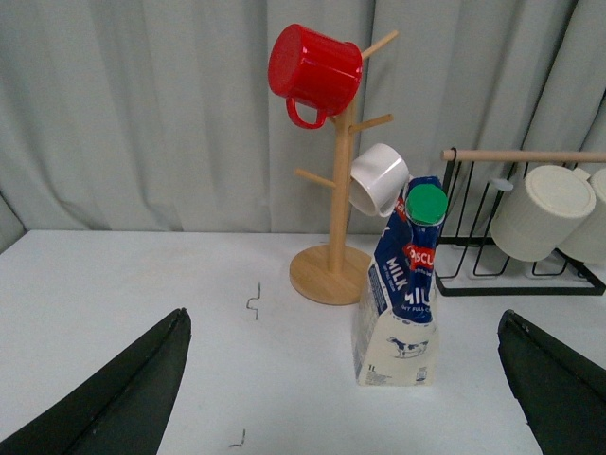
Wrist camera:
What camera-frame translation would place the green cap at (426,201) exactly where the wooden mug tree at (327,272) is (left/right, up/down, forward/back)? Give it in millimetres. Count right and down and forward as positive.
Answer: (-62, 78, 228)
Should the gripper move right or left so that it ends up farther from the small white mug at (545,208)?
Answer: left
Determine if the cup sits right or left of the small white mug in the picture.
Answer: left
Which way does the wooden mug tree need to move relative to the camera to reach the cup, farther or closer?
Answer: closer
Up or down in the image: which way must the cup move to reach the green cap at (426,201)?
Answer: down
